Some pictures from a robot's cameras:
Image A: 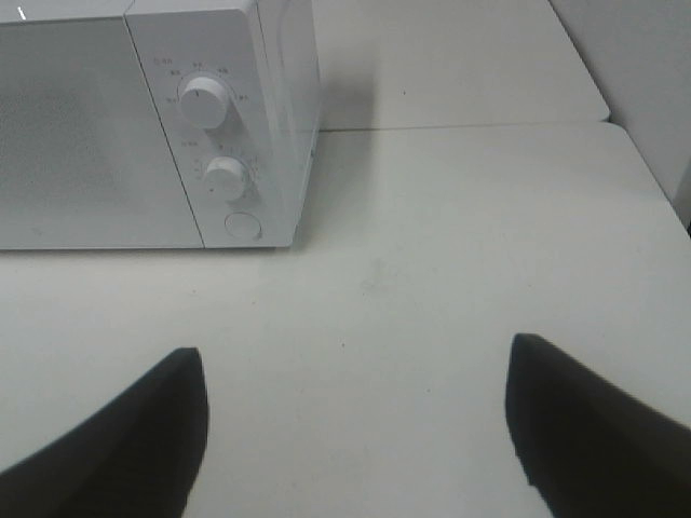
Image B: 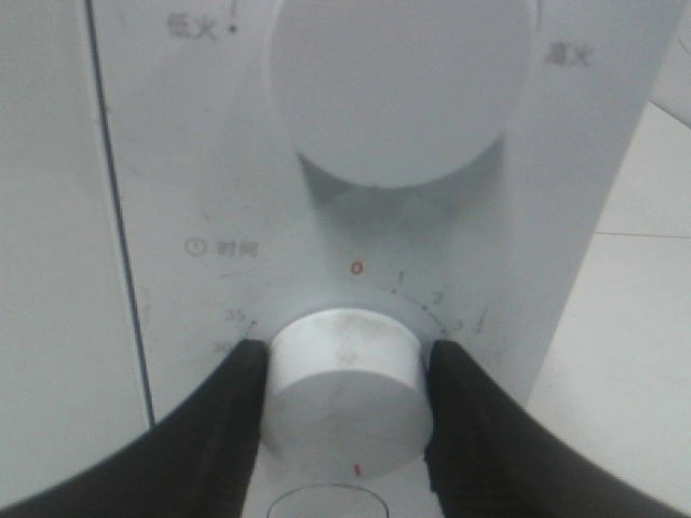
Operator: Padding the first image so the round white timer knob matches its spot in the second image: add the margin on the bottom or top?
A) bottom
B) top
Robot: B)
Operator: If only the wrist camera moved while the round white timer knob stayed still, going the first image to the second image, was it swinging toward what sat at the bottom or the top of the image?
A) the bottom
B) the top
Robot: B)
